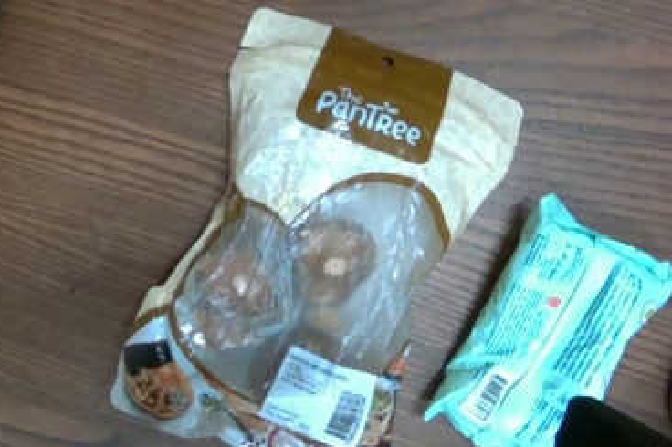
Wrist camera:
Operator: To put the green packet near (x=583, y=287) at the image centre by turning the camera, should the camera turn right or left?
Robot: right
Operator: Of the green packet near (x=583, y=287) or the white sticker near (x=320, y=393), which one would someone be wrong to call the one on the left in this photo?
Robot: the green packet
